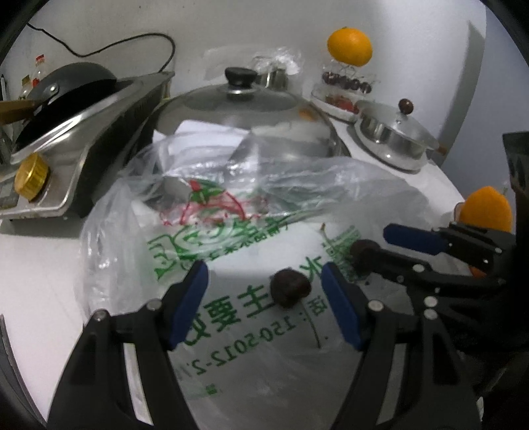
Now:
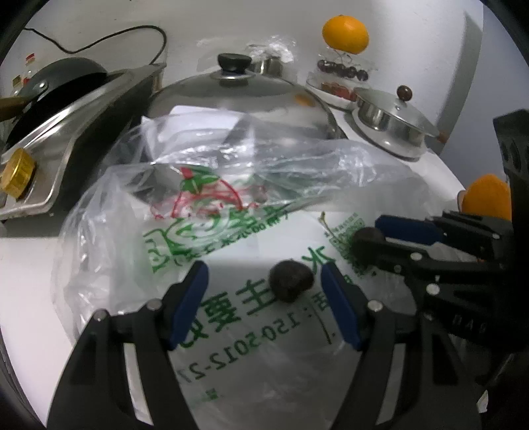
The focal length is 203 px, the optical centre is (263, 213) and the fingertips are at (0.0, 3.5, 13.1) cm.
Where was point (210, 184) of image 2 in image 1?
[216, 196]
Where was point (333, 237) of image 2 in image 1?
[330, 248]
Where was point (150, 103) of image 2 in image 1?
[159, 113]
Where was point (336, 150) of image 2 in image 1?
[334, 167]
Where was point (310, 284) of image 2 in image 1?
[307, 291]
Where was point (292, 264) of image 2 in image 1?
[291, 272]
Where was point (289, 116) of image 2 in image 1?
[292, 131]
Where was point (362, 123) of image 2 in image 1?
[364, 136]
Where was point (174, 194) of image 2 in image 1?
[182, 202]
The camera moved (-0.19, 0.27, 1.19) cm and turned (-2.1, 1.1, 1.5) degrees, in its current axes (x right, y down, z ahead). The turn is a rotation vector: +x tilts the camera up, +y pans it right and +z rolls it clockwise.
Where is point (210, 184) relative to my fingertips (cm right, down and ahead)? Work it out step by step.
In image 1: (216, 196)
Lens distortion: small
Without the rotation = (216, 196) rotated by (2.1, -1.1, -1.5) degrees = (211, 190)
Parallax in y = 190 - 184 = 6 px, too small to triangulate
Estimated depth ~ 12.7 cm
Right of the camera = (x - centre x) * depth / focal length = (210 - 263) * 12.7 / 203 = -3.3 cm
Down from the camera = (y - centre y) * depth / focal length = (184 - 213) * 12.7 / 203 = -1.8 cm
Offset = (right, down, depth) - fingertips = (-3.3, -1.8, 12.7) - (0.0, 3.5, 13.1) = (-3.3, -5.3, -0.4) cm
Between the fingers? no
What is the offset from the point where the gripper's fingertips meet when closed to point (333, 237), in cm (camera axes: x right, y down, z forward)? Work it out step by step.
In image 1: (330, 248)
Lens distortion: small
Without the rotation = (330, 248) rotated by (2.1, -1.1, -1.5) degrees = (326, 239)
Parallax in x = 326 - 333 = -7 px, too small to triangulate
Estimated depth ~ 15.7 cm
Right of the camera ~ 5.6 cm
Down from the camera ~ 2.0 cm
Offset = (right, down, depth) - fingertips = (5.6, 2.0, 15.7) - (0.0, 3.5, 13.1) = (5.6, -1.5, 2.6) cm
Between the fingers? no
